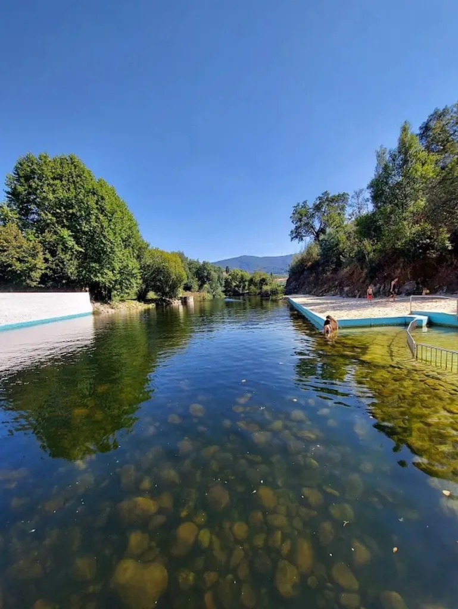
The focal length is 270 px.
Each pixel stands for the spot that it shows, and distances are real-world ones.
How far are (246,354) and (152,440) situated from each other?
5.79 m

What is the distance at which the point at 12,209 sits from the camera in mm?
30000

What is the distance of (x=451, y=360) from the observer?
7141mm

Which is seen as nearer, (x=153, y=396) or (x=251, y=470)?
(x=251, y=470)

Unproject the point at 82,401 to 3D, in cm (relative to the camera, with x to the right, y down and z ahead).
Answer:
(-356, 237, 653)

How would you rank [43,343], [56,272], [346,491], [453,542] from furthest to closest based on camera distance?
[56,272], [43,343], [346,491], [453,542]

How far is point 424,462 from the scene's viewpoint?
369cm

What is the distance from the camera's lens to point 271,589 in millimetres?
2230

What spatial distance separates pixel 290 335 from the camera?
1349cm

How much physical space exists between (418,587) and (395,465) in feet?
5.41

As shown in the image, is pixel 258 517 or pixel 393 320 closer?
pixel 258 517

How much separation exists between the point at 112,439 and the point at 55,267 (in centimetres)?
3164

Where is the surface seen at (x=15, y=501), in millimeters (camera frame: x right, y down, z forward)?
(-2713, 2504, 3418)

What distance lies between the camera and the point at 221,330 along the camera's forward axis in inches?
634

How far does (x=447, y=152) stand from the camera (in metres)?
24.9

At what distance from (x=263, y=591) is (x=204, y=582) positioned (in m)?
0.50

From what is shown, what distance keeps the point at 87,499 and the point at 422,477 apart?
13.9ft

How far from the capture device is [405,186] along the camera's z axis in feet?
79.9

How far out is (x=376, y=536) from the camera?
8.72 ft

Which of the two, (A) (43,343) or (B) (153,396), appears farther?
(A) (43,343)

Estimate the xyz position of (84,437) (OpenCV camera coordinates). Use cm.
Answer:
(-264, 243, 491)

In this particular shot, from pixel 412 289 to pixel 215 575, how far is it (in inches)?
1069

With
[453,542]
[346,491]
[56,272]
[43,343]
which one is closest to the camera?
[453,542]
